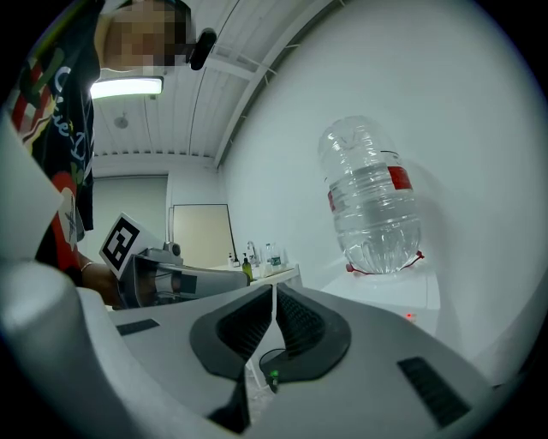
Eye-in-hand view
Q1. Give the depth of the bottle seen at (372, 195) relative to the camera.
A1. ~25 centimetres

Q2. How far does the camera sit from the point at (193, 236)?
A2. ~168 centimetres

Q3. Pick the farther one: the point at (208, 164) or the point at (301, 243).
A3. the point at (208, 164)

